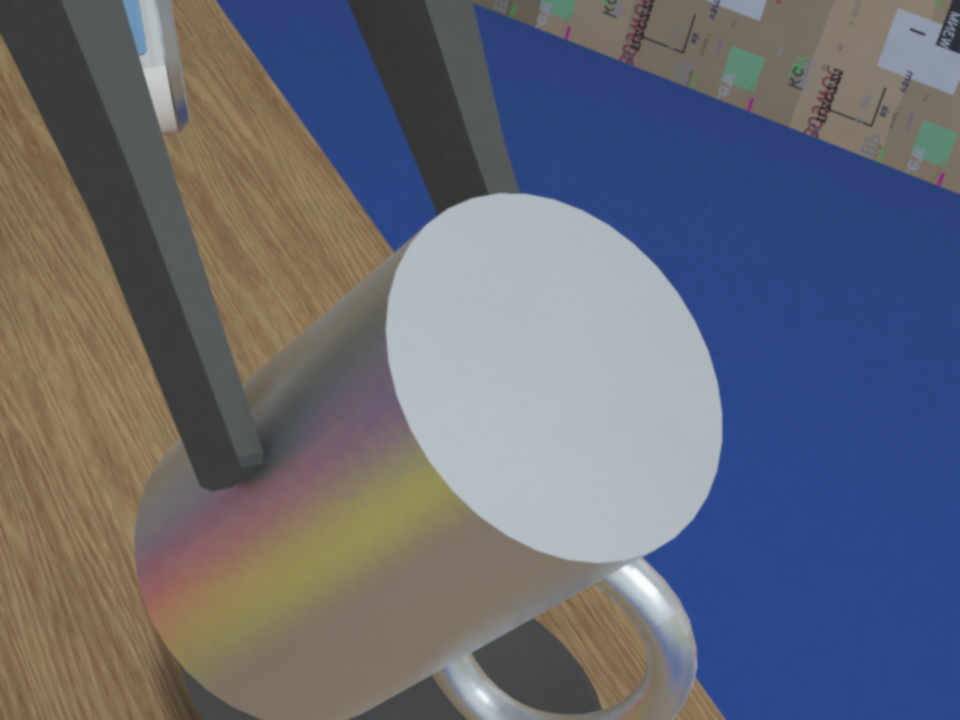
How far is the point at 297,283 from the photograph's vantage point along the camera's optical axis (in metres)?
1.23

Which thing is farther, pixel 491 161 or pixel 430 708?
pixel 430 708

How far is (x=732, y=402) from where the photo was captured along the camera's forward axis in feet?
9.49

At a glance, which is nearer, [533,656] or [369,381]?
[369,381]

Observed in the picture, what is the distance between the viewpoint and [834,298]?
323.8 cm

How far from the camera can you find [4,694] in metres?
0.89

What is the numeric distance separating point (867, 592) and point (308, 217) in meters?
1.43

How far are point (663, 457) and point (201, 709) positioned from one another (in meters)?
0.48

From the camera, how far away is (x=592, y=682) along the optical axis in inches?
38.92

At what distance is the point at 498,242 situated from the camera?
42.5cm

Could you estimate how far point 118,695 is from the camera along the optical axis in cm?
90.2

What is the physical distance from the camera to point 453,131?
0.50 meters

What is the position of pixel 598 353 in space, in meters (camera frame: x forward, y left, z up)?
(0.427, -0.022, 0.001)

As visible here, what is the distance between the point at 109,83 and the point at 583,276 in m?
0.10

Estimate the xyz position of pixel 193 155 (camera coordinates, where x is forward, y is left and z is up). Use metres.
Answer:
(1.336, 0.169, 0.121)

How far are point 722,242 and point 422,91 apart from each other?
2.83 meters
